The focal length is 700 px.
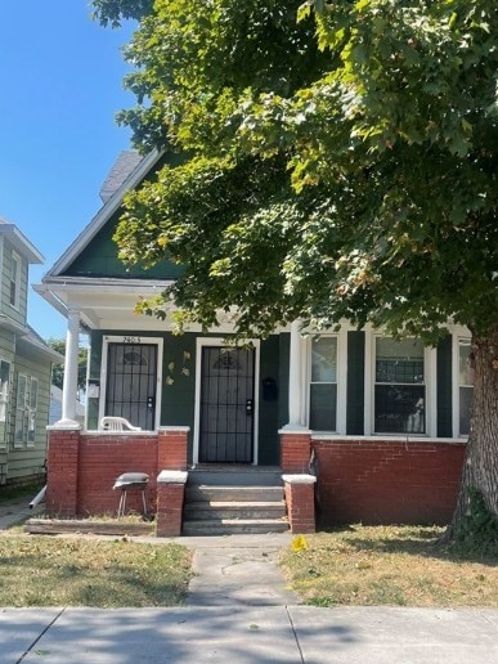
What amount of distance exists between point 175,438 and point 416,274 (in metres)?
5.03

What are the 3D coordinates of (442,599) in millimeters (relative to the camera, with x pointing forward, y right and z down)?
(5733, 1631, 2255)

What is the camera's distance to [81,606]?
215 inches

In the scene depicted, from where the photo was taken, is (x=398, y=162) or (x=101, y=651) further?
(x=398, y=162)

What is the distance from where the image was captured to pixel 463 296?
6.69 meters

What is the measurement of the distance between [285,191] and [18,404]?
1097cm

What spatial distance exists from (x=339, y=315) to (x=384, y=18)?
3.67 metres

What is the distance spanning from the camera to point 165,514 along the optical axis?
913cm

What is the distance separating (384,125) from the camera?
4897 millimetres

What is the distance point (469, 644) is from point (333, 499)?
5.80 meters

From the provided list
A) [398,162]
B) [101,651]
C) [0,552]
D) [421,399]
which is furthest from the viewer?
[421,399]

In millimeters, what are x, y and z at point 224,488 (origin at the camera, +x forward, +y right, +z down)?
(10095, -356, 2286)

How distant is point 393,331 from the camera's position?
22.4 feet

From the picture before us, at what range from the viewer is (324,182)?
21.6 ft

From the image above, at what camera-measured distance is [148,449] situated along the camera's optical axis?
10479 millimetres

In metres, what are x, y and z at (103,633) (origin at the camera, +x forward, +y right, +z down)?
(4.76, -1.01, 2.10)

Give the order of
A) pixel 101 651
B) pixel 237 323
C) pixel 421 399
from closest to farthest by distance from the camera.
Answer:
pixel 101 651, pixel 237 323, pixel 421 399

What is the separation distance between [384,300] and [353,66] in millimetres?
2560

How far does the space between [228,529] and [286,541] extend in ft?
3.06

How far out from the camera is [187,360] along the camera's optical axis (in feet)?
41.1

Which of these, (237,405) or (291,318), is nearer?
(291,318)

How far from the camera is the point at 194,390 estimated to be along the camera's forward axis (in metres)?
12.5

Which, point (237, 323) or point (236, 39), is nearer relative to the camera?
point (236, 39)
